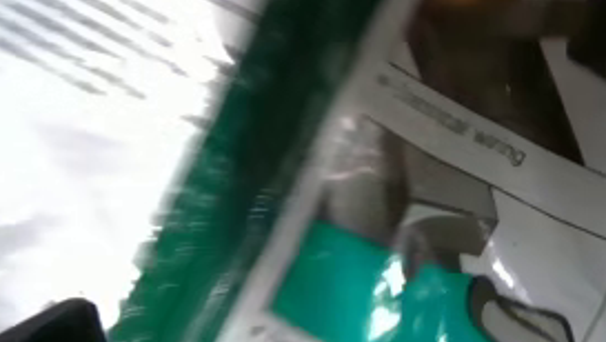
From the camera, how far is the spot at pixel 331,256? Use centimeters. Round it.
It's 14 cm away.
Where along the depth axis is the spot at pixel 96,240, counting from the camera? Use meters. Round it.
Maybe 0.15 m.
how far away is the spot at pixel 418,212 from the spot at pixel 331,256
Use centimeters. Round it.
The distance is about 2 cm.
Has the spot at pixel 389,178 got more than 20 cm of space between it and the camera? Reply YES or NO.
NO.
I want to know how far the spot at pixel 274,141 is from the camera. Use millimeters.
Somewhere near 137 mm.
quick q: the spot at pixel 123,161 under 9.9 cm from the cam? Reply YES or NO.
NO.
